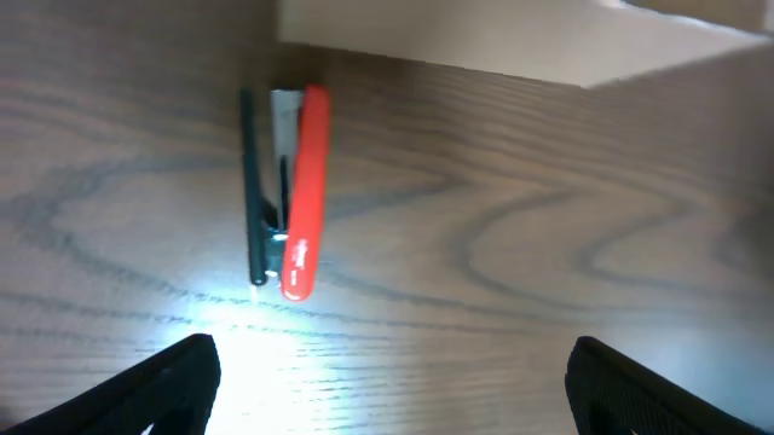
> What left/right and up/down correction puts the red stapler @ (300, 192) dead ahead of the jaws? Answer in centimetres.
Left 4.1 centimeters, then up 0.3 centimeters.
> What's the camera depth reading for the red stapler @ (300, 192)? Answer in centimetres.
18.2 centimeters.
